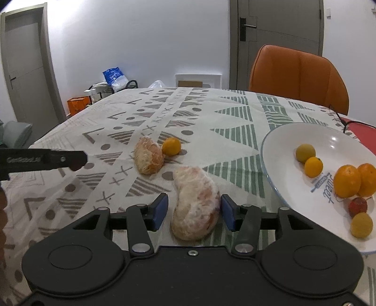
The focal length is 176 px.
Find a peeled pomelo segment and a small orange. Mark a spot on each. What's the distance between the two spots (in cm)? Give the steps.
Peeled pomelo segment: pixel (196, 202), depth ≈ 12.8 cm
Small orange: pixel (172, 146), depth ≈ 22.7 cm
Offset across the image ≈ 5.5 cm
Depth offset = 22.7 − 12.8 = 9.9 cm
Straight-line distance = √(offset across the image² + depth offset²) = √(5.5² + 9.9²) = 11.3 cm
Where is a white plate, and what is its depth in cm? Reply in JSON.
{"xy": [282, 141], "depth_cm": 20.3}
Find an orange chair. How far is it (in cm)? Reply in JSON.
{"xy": [298, 75], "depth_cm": 59.2}
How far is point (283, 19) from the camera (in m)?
1.03
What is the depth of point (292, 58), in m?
0.57
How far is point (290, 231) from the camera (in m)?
0.06
